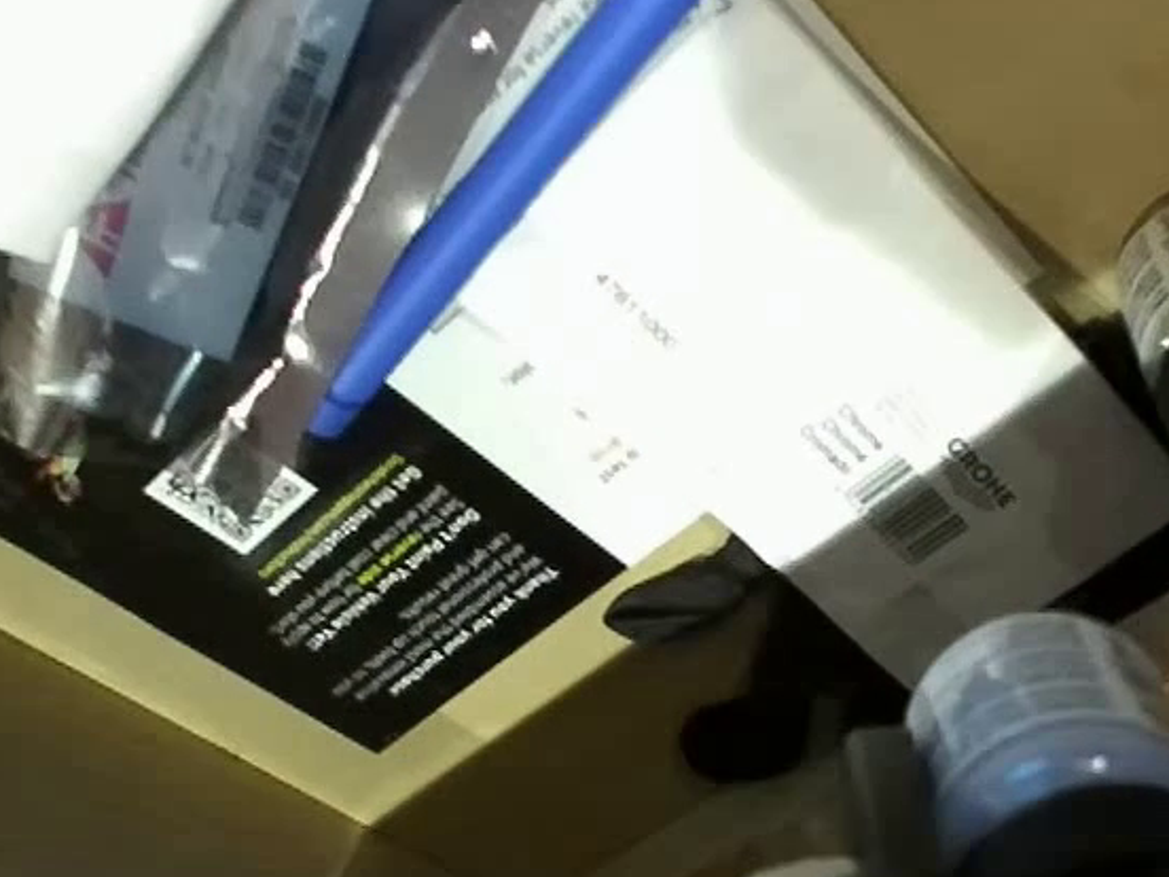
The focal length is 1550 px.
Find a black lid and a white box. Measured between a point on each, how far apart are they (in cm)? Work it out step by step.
Black lid: pixel (1095, 850), depth ≈ 13.9 cm
White box: pixel (769, 312), depth ≈ 30.2 cm
Gap in the image plane ≈ 9.0 cm
Depth gap = 30.2 − 13.9 = 16.3 cm
Straight-line distance = √(gap in the image plane² + depth gap²) = √(9.0² + 16.3²) = 18.6 cm
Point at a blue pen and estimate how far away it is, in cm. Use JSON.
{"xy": [528, 164], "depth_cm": 27.2}
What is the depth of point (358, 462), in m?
0.328
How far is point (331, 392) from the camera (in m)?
0.304
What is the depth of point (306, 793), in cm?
40.3
